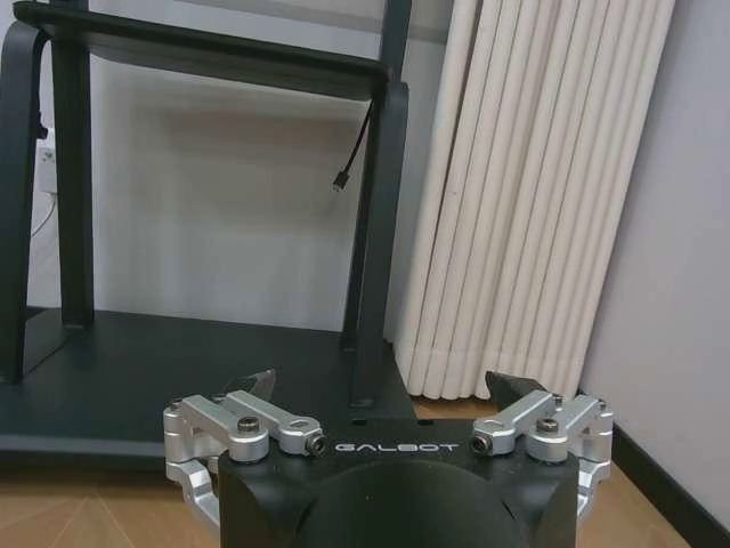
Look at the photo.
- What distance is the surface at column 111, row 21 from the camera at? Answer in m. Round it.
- 0.55 meters
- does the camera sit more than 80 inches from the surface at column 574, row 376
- no
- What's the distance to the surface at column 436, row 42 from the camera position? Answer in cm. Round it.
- 86 centimeters
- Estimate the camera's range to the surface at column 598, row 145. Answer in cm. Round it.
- 77 centimeters
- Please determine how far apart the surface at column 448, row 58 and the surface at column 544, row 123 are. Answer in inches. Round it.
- 8 inches
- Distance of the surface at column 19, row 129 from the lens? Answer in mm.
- 603 millimeters
